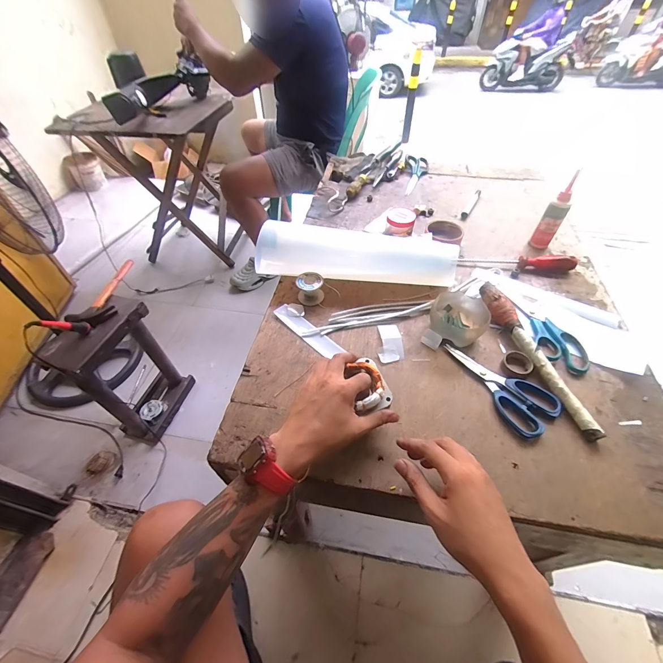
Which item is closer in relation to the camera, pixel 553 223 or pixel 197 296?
pixel 553 223

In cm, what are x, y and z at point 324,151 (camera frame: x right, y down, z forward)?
(-2.9, -73.2, 131.9)

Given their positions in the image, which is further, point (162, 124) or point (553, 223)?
point (162, 124)

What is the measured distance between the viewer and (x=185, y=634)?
312mm

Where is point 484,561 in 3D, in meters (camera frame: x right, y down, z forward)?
(0.131, 0.197, 0.278)

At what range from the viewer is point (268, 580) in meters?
0.755

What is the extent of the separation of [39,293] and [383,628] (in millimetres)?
1719

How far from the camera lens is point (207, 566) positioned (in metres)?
0.316

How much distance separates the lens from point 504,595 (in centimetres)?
26.5

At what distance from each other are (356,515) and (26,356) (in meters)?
1.415

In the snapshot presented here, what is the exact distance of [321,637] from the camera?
685mm

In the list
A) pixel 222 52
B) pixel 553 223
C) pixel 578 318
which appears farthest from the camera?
pixel 222 52

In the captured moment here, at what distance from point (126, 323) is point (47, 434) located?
0.743 meters

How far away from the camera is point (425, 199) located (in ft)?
2.885

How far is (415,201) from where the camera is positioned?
87.7 centimetres

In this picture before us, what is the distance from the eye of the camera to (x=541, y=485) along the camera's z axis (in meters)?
0.407

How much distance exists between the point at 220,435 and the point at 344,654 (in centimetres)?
58.8

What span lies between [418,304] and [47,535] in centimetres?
107.9

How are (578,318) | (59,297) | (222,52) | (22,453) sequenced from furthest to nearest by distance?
(59,297), (22,453), (222,52), (578,318)

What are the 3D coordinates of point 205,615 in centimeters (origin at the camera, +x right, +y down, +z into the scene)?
(-12.6, 28.3, 32.3)

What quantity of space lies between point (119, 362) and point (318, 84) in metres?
1.375

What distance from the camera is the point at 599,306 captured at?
61.0 cm

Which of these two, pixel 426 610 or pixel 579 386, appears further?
pixel 426 610
